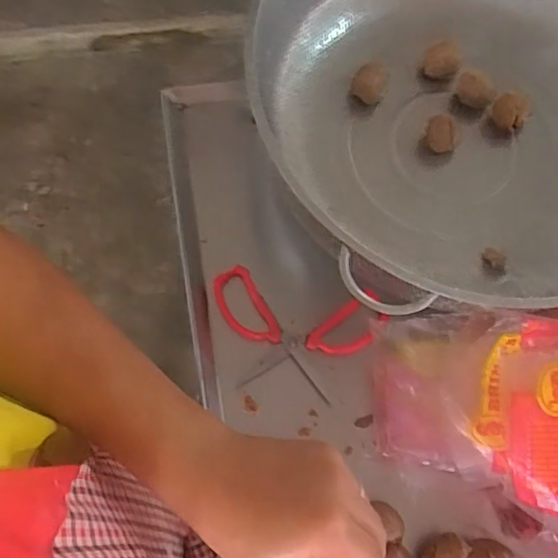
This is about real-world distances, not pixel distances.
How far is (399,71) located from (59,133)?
1.123m

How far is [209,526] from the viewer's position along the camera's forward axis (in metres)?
0.271

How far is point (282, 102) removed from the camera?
563 millimetres

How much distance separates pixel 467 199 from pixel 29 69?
4.623ft

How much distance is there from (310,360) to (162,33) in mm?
1407

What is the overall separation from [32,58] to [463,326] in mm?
1531

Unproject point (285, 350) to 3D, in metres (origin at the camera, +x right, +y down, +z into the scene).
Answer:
(0.006, 0.064, 0.489)

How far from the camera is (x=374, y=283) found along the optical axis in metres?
0.451

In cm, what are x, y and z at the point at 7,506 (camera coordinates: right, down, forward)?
(-10.5, 8.8, 21.2)

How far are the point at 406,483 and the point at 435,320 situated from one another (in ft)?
0.439

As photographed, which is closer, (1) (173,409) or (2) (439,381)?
(1) (173,409)

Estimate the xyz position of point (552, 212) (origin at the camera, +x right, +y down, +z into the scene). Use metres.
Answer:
(0.257, -0.060, 0.544)

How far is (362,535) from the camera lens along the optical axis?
0.271 meters

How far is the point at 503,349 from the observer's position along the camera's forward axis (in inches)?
16.36

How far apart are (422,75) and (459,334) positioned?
287 mm

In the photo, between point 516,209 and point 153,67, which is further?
point 153,67

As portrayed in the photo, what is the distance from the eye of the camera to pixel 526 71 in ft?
1.990

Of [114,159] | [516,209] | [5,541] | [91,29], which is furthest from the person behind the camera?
[91,29]

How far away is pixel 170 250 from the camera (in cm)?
137.1

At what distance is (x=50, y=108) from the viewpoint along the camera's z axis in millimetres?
1528

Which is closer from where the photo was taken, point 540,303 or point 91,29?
point 540,303

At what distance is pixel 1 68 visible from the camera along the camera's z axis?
5.155 ft

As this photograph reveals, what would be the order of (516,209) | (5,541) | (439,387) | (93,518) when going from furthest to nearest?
(516,209), (439,387), (93,518), (5,541)
